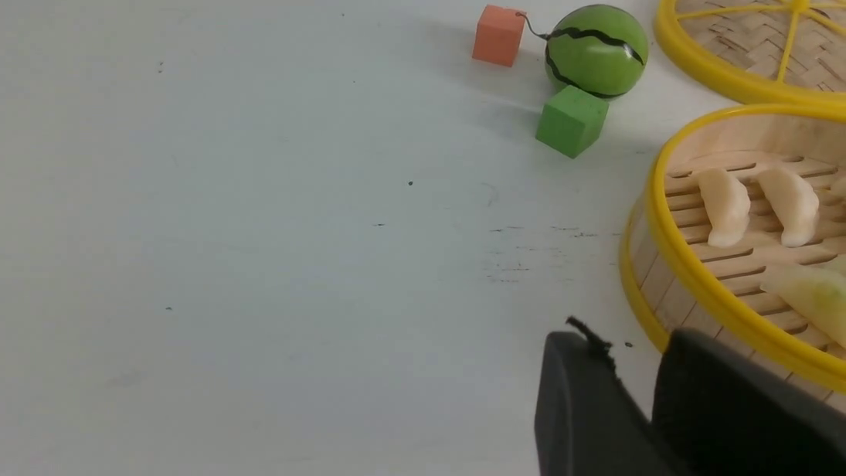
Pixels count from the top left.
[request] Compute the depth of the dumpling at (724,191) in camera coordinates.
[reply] About 424 mm
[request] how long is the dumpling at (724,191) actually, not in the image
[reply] About 50 mm
